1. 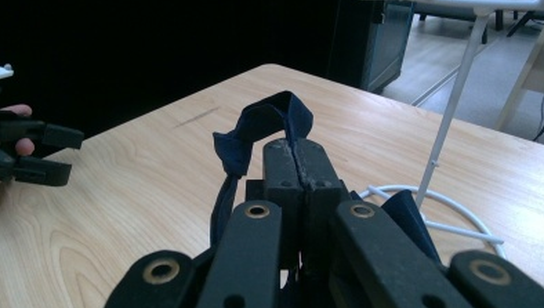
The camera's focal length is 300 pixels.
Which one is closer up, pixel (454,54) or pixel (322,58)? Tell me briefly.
Pixel (322,58).

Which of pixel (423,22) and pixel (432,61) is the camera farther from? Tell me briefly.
It's pixel (423,22).

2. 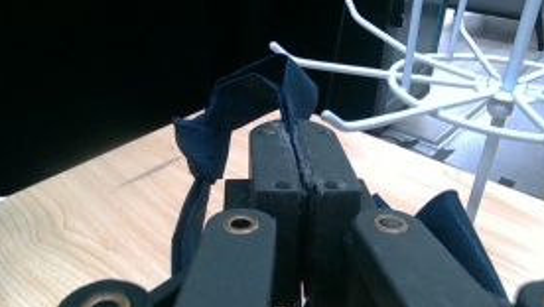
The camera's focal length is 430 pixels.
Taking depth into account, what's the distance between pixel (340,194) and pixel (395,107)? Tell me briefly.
About 6.0 ft.

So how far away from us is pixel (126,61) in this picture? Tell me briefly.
3.9 ft or so.

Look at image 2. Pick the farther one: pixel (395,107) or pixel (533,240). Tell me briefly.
The farther one is pixel (395,107).

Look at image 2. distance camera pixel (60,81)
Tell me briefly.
It's 3.4 ft away.

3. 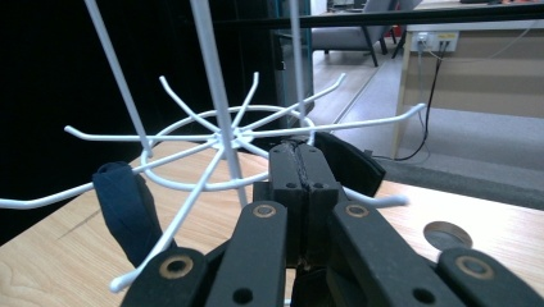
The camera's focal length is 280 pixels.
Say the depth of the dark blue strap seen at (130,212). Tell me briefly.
That's 0.4 ft.

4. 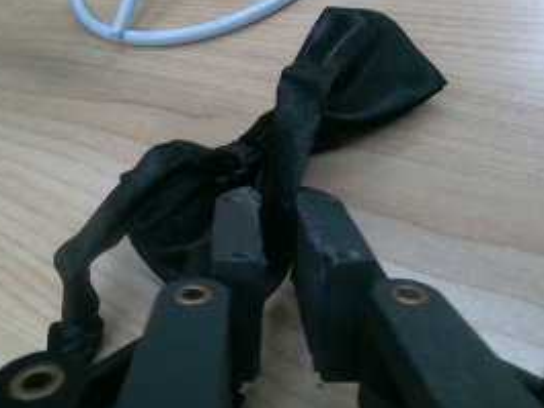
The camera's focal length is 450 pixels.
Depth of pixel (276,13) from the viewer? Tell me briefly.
0.6 ft or so.

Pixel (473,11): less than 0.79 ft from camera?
Yes.

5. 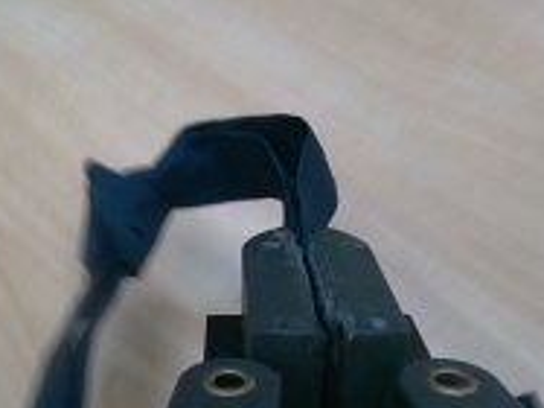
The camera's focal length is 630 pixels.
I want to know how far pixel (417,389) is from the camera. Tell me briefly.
It's about 0.2 ft away.

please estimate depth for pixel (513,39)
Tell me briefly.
Close to 0.6 ft.

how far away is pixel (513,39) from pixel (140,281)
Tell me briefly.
0.4 ft

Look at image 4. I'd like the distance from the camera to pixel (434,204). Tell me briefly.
About 0.4 ft from the camera.

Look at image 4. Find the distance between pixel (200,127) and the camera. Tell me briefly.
Somewhere near 0.5 ft.

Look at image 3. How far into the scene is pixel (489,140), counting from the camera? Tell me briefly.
Roughly 5.2 ft from the viewpoint.

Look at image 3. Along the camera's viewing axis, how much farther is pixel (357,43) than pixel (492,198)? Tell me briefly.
Just about 5.1 ft.

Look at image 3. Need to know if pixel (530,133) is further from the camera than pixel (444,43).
Yes.

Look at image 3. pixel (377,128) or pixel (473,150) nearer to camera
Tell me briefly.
Pixel (473,150) is the nearer one.

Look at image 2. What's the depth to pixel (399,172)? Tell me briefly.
Approximately 1.6 ft.

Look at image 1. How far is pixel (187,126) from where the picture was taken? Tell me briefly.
The camera is 1.4 ft from pixel (187,126).

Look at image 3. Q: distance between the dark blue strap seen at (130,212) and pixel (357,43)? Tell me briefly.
Roughly 9.9 ft.

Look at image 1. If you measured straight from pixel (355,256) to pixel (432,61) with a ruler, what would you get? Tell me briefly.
Roughly 8.7 ft.

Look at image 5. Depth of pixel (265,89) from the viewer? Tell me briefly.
Pixel (265,89) sits about 0.6 ft away.

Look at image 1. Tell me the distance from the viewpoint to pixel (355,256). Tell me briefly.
Pixel (355,256) sits about 0.2 ft away.

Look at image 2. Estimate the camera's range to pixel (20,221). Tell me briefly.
About 1.4 ft from the camera.

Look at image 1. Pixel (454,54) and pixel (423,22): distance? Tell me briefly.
About 3.2 ft apart.

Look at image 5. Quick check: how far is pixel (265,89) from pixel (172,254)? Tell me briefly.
About 0.2 ft, straight-line.

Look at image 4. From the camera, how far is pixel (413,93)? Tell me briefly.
Approximately 0.4 ft.

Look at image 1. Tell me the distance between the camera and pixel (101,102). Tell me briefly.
It's 3.2 ft away.

